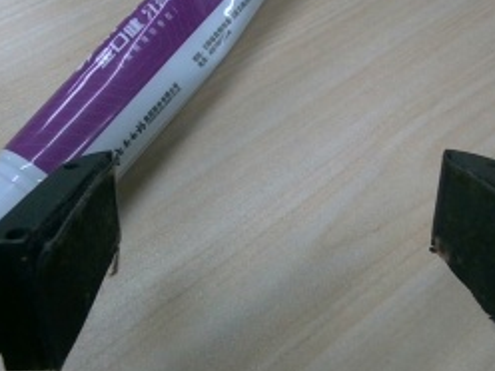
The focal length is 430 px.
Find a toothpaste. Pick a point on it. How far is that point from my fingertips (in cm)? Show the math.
Where the fingertips would meet: pixel (280, 172), depth ≈ 11.4 cm
Toothpaste: pixel (110, 108), depth ≈ 12.7 cm
Forward = object depth − fingertip depth = 12.7 − 11.4 = 1.3 cm
Right of the fingertips ≈ -4.8 cm
Down from the fingertips ≈ -1.8 cm
Total distance = √(forward² + right² + down²) = √(1.3² + (-4.8)² + (-1.8)²) = 5.3 cm
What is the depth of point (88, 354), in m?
0.114
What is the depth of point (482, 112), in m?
0.157
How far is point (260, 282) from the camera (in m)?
0.125
